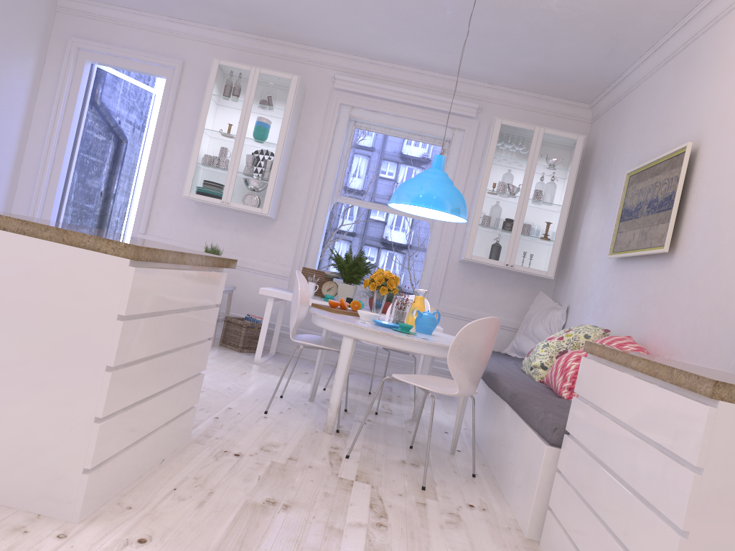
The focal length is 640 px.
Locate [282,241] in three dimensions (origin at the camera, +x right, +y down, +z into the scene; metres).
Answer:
(-0.82, -0.33, 6.17)

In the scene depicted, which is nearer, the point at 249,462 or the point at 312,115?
the point at 249,462

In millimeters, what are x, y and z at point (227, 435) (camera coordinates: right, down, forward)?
(-679, 776, 3078)

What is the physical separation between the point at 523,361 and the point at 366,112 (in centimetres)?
300

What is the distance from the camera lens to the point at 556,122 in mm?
6064

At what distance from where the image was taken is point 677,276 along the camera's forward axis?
3.46 meters

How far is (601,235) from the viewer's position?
16.3 feet

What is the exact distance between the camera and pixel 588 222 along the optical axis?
213 inches

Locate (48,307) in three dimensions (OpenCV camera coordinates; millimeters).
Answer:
(-949, 95, 1892)

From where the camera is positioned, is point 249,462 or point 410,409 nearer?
point 249,462

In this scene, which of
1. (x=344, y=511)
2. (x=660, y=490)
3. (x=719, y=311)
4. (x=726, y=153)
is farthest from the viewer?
(x=726, y=153)

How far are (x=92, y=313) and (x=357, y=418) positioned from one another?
243 cm

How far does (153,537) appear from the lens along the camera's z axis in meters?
1.91

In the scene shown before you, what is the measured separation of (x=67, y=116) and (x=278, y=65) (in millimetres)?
2161

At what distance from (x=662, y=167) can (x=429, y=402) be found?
2516mm

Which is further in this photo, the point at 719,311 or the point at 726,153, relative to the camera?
the point at 726,153

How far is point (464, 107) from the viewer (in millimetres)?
6016

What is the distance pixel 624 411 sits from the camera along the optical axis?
2012 millimetres

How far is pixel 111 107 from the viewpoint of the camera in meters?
6.79

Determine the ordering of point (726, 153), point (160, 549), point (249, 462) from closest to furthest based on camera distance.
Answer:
point (160, 549)
point (249, 462)
point (726, 153)

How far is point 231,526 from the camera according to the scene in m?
2.10

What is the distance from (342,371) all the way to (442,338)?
2.39 ft

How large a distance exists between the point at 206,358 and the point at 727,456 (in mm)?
2096
